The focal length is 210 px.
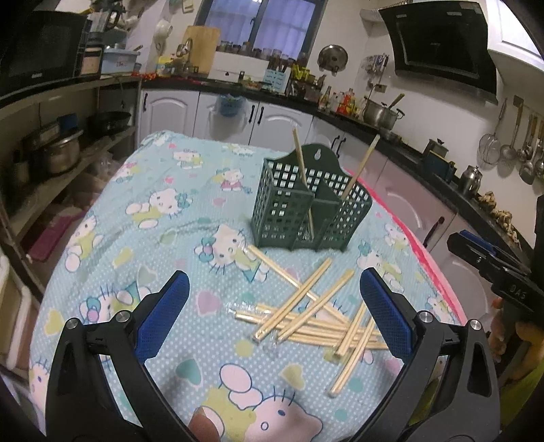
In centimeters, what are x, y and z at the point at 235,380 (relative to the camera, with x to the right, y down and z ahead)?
(-3.5, 15.9, 15.5)

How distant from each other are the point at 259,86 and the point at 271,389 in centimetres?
183.9

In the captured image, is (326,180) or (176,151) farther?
(176,151)

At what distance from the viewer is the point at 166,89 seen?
1.056 m

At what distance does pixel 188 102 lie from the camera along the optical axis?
3.782 feet

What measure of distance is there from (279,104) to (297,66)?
2.142ft

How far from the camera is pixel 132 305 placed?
0.595ft

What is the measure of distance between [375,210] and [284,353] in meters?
0.492

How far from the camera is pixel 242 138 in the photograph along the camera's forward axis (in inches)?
54.93

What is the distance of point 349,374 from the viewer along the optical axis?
17.4 cm

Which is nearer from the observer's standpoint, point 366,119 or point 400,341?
point 400,341

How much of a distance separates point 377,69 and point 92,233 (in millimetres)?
2140

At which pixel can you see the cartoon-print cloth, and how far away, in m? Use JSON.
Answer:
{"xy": [163, 218], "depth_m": 0.314}

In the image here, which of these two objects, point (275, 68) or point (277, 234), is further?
point (275, 68)

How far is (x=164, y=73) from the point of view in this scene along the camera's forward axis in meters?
1.296

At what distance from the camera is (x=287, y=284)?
0.278 m

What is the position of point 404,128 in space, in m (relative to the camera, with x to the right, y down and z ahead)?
(0.962, -0.644, 1.202)

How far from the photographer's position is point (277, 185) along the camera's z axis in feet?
1.123
